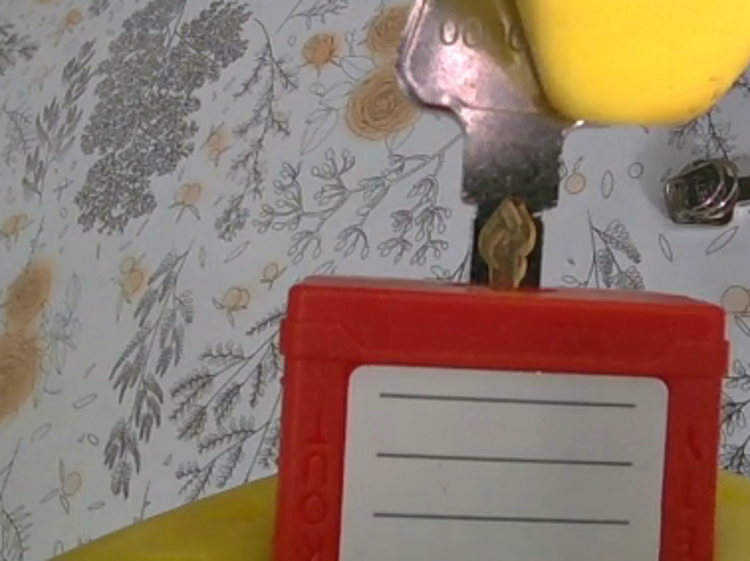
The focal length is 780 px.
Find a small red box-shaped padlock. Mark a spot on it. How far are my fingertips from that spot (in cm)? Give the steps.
Where the fingertips would meet: pixel (483, 507), depth ≈ 9.4 cm
Small red box-shaped padlock: pixel (499, 456), depth ≈ 6.4 cm
Ahead = object depth - fingertip depth = 6.4 - 9.4 = -3.0 cm
Right of the fingertips ≈ 0.1 cm
Down from the fingertips ≈ -1.5 cm
Total distance = √(ahead² + right² + down²) = √((-3.0)² + 0.1² + (-1.5)²) = 3.4 cm
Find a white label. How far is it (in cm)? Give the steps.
Position in the image: (499, 542)
Edge pixels: (342, 531), (659, 545)
Apparent size = √((659 - 342)² + (545 - 531)²) = 317 px
Real size ≈ 2.6 cm
Depth = focal length × real size / apparent size = 780 × 2.6 / 317 = 6.4 cm
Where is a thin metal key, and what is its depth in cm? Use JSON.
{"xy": [465, 64], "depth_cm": 7.3}
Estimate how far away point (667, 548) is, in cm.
6.4
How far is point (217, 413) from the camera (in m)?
0.304
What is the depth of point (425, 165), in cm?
31.9
